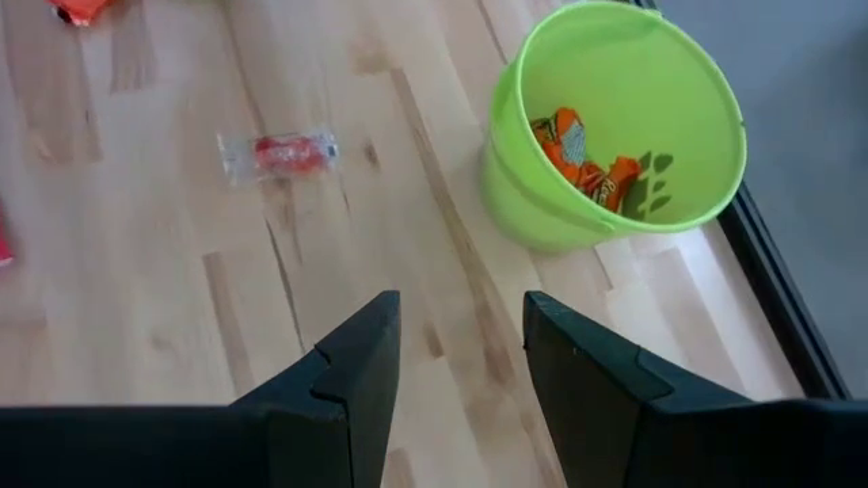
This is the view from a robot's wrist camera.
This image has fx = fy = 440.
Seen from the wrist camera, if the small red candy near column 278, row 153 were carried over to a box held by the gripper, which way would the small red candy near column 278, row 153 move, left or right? Right.
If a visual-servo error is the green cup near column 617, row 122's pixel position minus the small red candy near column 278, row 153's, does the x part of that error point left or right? Right.
